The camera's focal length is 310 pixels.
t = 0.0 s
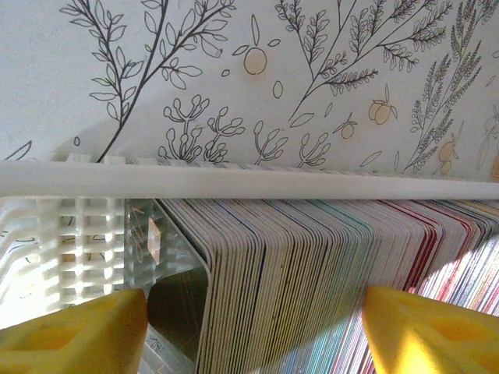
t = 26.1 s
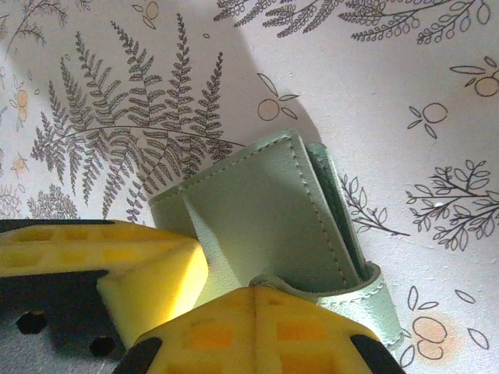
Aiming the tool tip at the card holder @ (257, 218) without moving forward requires 0.1 centimetres to the right and 2.1 centimetres up.
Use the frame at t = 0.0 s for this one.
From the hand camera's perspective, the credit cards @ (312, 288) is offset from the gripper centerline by 1.4 centimetres up.
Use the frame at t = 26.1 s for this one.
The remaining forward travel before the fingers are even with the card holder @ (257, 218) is 1.5 centimetres.
